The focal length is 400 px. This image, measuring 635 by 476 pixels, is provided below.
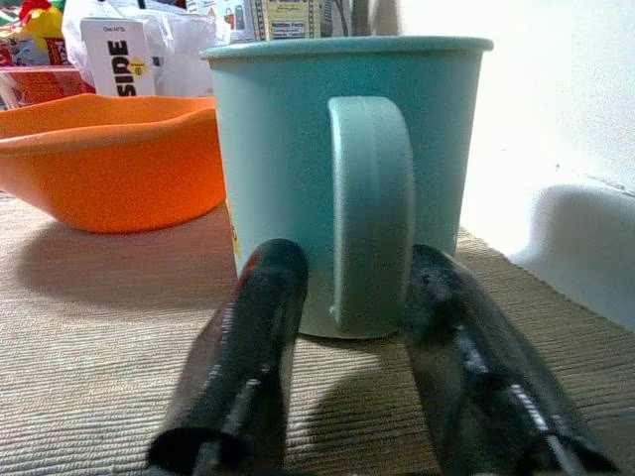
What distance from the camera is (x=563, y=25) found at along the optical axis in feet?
0.471

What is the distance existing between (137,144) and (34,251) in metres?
0.076

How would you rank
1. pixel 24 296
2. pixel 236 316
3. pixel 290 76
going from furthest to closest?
pixel 24 296, pixel 290 76, pixel 236 316

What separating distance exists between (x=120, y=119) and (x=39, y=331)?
0.201 metres

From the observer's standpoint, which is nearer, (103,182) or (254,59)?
(254,59)

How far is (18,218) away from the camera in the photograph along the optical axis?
214mm

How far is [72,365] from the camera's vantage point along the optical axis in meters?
0.105

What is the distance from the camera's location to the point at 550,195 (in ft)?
0.478

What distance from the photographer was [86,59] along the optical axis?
0.306 m

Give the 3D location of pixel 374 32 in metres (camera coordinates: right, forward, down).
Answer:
(0.054, 0.379, -0.191)

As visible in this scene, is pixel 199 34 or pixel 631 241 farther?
pixel 199 34

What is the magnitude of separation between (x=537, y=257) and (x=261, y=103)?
0.364ft

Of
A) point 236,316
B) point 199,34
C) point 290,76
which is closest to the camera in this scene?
point 236,316

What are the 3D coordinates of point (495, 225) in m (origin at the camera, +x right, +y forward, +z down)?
(0.075, 0.169, -0.003)

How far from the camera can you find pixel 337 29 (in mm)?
422

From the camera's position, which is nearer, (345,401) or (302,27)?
(345,401)

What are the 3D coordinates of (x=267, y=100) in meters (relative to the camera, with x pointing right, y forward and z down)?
(-0.012, 0.097, -0.032)

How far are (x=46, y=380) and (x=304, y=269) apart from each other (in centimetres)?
7.0

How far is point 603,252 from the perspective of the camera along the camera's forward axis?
0.121 metres

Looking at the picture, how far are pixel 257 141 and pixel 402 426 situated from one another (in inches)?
2.95

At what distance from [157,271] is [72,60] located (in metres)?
0.265

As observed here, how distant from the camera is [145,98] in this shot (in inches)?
11.25

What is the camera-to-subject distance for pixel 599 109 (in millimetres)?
130
